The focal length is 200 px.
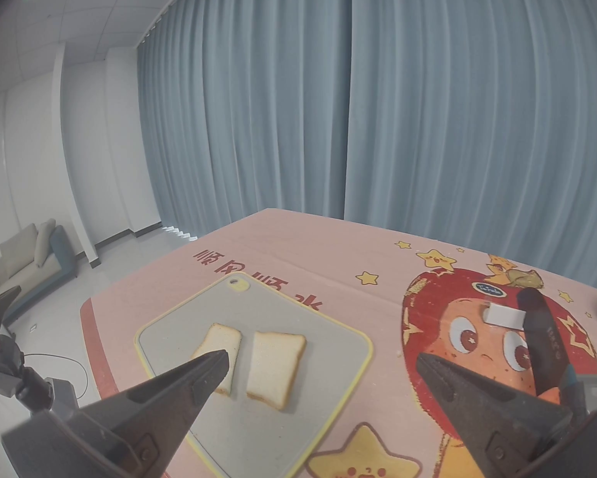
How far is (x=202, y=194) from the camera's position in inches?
74.05

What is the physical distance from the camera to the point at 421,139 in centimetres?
75.5

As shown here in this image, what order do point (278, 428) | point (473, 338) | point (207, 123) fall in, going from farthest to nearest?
point (207, 123) → point (473, 338) → point (278, 428)

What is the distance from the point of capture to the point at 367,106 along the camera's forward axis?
799 millimetres

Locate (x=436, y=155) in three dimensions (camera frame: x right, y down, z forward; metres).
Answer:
(0.584, -0.376, 0.714)

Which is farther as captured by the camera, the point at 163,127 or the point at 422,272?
the point at 163,127

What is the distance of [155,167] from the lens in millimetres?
2430

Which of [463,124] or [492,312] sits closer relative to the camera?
[492,312]

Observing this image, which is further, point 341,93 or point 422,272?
point 341,93

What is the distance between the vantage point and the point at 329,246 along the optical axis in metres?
0.416

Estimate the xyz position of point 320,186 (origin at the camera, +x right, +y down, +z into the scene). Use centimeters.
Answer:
(11.9, -29.6, 111.2)

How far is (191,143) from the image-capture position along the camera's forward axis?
170.0 cm

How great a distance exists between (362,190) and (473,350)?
35.51 inches

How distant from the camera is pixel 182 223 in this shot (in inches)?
97.39

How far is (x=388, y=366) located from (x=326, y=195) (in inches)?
38.95

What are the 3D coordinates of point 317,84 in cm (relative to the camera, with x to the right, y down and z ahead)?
(7.4, -78.8, 88.4)

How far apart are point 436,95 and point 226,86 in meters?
1.337

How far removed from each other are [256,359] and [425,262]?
0.337 m

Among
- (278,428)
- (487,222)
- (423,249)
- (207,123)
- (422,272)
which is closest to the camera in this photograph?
(278,428)

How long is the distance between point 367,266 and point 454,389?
0.297 metres

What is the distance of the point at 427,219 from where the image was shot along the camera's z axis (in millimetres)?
839

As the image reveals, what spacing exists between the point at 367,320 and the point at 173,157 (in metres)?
2.547

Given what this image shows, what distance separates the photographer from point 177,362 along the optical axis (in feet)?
0.610
